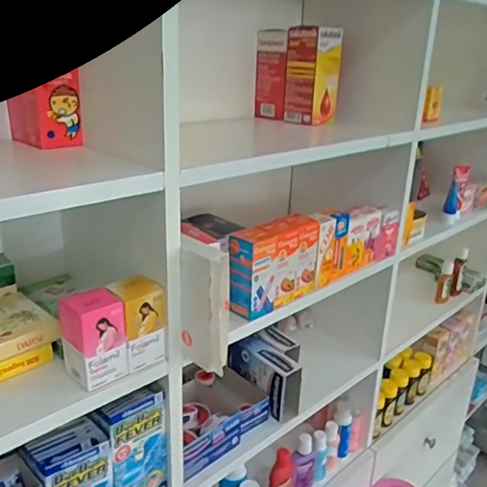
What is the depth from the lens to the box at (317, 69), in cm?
85.7
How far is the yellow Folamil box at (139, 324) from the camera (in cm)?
57.0
